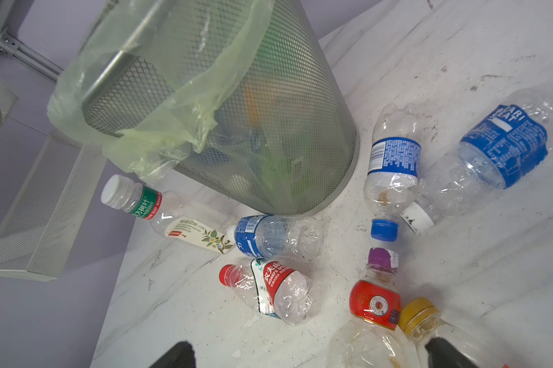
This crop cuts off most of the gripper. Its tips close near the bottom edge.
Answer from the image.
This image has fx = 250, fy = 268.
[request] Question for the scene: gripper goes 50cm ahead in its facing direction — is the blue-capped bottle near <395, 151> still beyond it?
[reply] no
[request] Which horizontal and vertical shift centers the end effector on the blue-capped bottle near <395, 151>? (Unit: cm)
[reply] Approximately 10.6cm to the right and 1.8cm up.
